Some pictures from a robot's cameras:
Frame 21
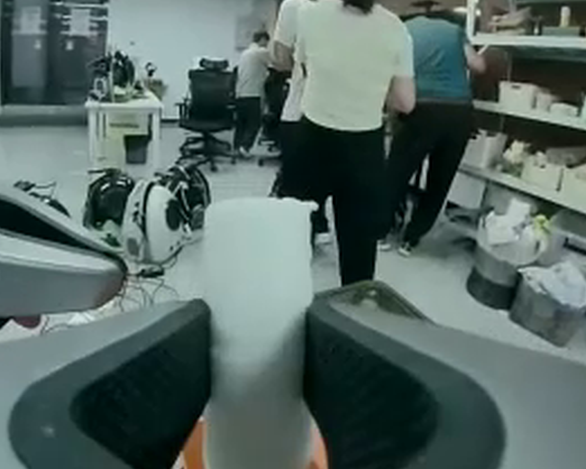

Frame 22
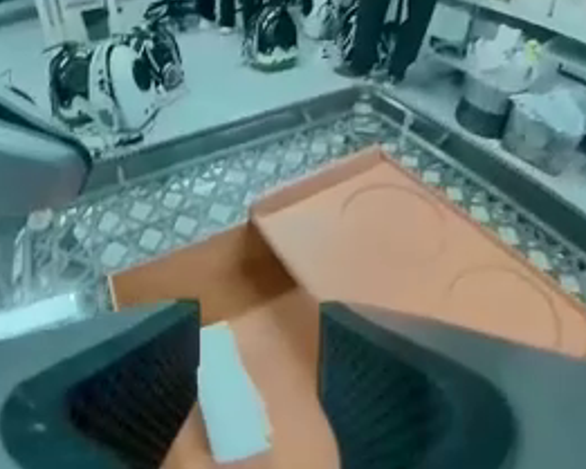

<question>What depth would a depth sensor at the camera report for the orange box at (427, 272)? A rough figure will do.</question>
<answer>0.23 m</answer>
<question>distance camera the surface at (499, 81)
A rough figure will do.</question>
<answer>1.37 m</answer>
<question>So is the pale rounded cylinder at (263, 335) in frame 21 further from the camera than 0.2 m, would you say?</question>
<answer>no</answer>
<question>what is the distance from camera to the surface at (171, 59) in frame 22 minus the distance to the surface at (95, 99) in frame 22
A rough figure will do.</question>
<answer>0.38 m</answer>
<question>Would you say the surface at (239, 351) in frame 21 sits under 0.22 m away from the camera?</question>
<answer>yes</answer>
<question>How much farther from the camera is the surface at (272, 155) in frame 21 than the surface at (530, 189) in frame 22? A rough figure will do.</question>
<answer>3.68 m</answer>
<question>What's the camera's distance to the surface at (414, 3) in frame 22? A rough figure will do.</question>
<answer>1.46 m</answer>
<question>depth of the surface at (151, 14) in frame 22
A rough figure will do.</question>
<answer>2.96 m</answer>
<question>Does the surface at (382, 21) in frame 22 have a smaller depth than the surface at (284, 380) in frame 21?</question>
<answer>no</answer>
